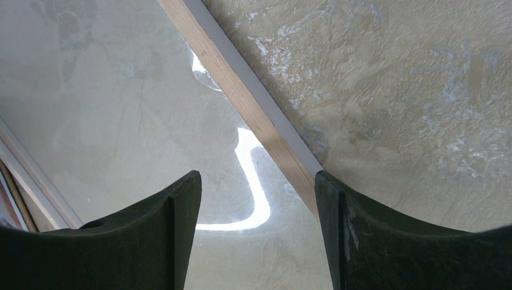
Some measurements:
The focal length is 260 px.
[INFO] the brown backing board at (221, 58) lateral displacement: Left: 22 millimeters
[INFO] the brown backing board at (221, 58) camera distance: 154 millimeters
